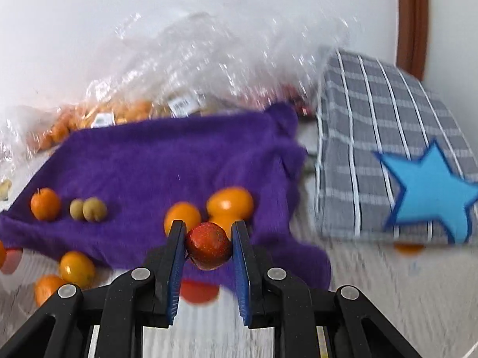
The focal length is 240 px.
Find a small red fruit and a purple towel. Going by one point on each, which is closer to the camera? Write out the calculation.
Small red fruit: pixel (209, 249), depth: about 10.7 cm
Purple towel: pixel (150, 165), depth: about 31.7 cm
Depths: 10.7 < 31.7
Closer to the camera: small red fruit
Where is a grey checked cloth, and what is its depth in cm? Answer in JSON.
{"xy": [372, 107], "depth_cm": 26.9}
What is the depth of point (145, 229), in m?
0.23
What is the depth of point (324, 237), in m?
0.19
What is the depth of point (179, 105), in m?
0.38
